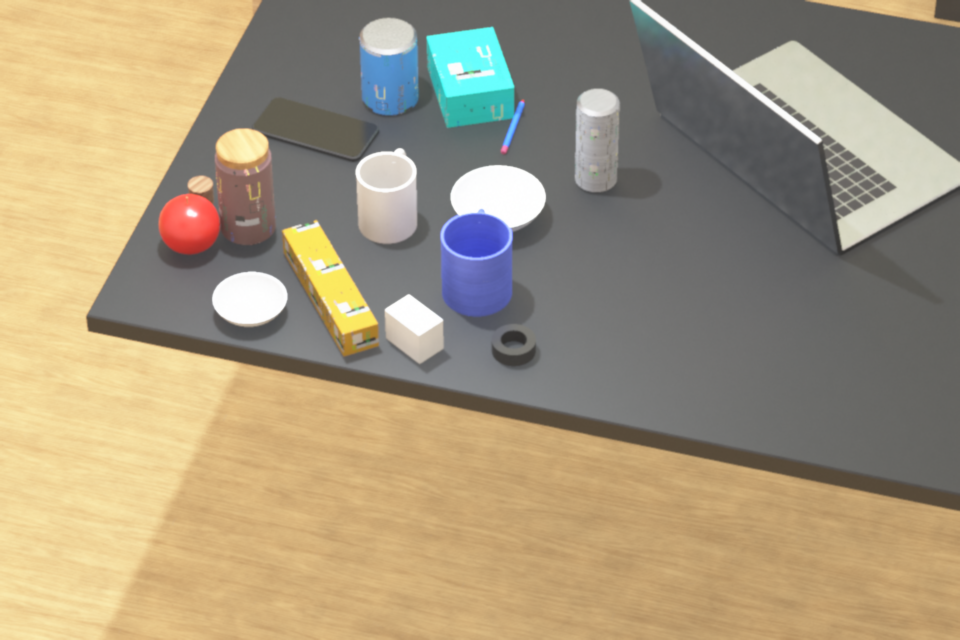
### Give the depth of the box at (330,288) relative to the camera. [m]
It's 3.71m away.

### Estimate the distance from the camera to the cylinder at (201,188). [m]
About 3.86m.

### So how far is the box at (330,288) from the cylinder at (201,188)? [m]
roughly 0.26m

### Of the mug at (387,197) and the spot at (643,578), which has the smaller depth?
It looks like the mug at (387,197) is nearer.

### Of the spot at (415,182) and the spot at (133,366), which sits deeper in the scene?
The more distant is the spot at (133,366).

